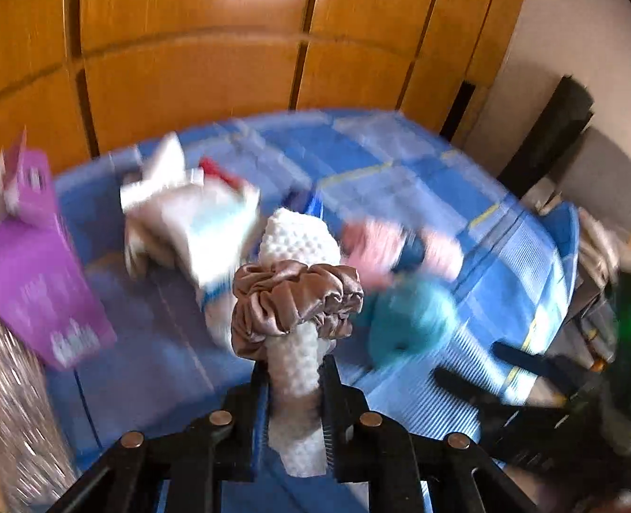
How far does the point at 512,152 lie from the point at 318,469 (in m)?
1.473

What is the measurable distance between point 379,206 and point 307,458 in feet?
1.012

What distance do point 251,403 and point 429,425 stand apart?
171 mm

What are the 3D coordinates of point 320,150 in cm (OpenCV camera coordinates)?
(1.0, -16.1, 42.1)

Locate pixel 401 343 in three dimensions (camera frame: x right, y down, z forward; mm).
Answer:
(59, 57, 184)

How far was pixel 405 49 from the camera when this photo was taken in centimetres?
58.9

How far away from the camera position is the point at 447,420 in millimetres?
187

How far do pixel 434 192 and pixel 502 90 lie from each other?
113.3 centimetres

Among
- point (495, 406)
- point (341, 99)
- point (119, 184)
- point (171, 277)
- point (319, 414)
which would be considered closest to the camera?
point (319, 414)

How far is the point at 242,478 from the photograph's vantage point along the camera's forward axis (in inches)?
2.14

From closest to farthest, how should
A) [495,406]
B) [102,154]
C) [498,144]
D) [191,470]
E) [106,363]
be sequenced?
[191,470] < [495,406] < [106,363] < [102,154] < [498,144]

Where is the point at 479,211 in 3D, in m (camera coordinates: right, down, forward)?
(0.270, -0.079, 0.422)

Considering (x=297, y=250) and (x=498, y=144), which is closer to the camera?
(x=297, y=250)

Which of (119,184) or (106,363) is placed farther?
(119,184)

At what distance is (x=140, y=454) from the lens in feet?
0.161

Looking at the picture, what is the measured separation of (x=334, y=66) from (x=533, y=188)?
2.017ft

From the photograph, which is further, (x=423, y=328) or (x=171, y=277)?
(x=171, y=277)

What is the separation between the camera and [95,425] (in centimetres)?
12.6

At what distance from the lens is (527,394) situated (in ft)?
0.715

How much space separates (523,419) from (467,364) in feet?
0.434

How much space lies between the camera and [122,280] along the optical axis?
0.686 feet

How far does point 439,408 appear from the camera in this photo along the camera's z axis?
0.193 metres

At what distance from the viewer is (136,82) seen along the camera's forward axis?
1.005 feet
